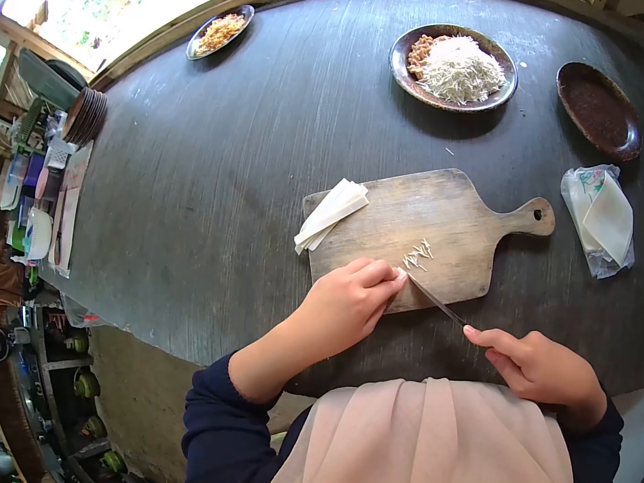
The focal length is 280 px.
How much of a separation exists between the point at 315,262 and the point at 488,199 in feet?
0.767

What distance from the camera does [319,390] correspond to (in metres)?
0.328

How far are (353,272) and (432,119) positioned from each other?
0.243m

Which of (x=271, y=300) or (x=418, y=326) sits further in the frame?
(x=271, y=300)

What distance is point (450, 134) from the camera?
1.082 ft

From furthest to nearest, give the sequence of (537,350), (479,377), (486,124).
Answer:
1. (486,124)
2. (479,377)
3. (537,350)

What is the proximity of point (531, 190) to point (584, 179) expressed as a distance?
0.083 meters

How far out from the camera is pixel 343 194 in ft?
1.100

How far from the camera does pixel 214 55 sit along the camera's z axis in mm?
510

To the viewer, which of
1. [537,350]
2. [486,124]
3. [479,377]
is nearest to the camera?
[537,350]

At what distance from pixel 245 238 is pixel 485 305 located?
13.14 inches

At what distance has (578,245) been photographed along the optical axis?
0.256 meters

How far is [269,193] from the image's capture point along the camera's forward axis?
0.396 metres

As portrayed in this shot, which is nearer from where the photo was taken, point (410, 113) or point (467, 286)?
point (467, 286)

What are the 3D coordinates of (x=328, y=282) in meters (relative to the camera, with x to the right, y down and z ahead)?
(0.006, 0.041, 0.277)

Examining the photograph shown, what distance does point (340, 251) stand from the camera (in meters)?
0.336

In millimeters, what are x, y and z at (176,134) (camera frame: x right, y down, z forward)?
(-301, -219, 490)

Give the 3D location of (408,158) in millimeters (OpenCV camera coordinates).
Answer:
(111, -110, 343)

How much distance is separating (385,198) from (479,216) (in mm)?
117

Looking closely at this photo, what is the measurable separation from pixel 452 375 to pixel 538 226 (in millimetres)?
213

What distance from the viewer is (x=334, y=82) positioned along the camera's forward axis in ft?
1.294

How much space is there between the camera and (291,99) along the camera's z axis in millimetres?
414

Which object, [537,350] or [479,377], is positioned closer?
[537,350]
